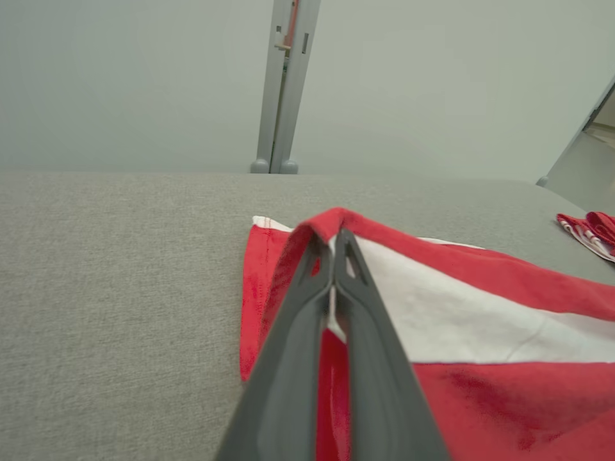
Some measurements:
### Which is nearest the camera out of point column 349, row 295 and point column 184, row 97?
Point column 349, row 295.

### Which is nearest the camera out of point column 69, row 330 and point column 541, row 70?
Point column 69, row 330.

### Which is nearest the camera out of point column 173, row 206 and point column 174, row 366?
Point column 174, row 366.

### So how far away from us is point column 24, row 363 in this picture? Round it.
Around 17 cm.

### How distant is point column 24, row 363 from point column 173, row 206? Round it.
Around 16 cm.

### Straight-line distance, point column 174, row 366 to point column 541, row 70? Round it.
Around 103 cm.

